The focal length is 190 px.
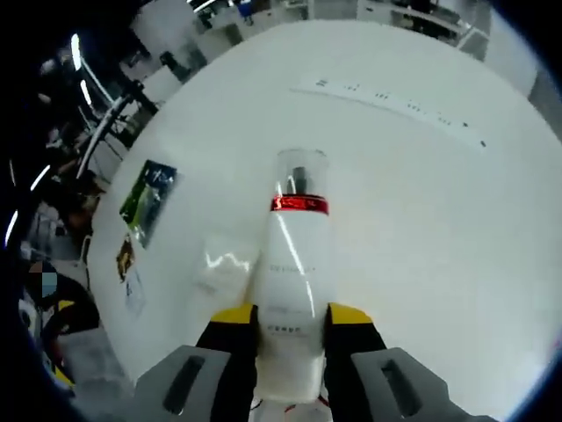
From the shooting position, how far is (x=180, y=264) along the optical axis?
17.0 centimetres

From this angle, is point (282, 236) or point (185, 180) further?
point (185, 180)

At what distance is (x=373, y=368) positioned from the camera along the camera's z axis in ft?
0.150

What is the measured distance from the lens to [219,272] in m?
0.154

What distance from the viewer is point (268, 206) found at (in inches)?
6.42

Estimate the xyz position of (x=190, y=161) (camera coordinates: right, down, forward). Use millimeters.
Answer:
(-139, -80, 220)

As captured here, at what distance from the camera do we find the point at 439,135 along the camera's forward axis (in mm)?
140

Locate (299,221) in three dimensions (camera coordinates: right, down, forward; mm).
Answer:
(4, 1, 107)

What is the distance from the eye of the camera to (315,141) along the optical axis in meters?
0.173

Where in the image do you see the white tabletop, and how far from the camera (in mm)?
(421,211), 125 mm

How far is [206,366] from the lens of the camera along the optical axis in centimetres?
4.5

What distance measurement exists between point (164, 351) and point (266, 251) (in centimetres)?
20.1

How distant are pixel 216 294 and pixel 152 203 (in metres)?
0.175

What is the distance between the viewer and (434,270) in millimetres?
108

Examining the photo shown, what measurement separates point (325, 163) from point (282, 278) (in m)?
0.112

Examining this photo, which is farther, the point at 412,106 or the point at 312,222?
the point at 412,106

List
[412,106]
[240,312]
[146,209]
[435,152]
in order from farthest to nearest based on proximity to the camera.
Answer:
[146,209]
[412,106]
[435,152]
[240,312]

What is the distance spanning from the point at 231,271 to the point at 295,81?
0.885 ft
